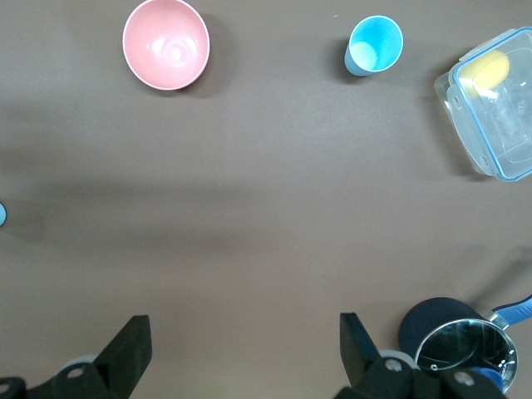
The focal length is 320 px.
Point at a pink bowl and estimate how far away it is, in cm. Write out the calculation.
Position in the image: (165, 41)
Edges: (123, 44), (209, 44)
Size in pixels = 209 − 123 = 86 px
True size ≈ 13.4 cm
Depth = focal length × true size ÷ size in pixels = 320 × 13.4 ÷ 86 = 49.9 cm
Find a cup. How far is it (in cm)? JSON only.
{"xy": [374, 50], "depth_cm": 52.6}
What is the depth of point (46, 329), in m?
0.64
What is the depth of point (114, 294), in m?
0.62
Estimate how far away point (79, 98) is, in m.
0.56
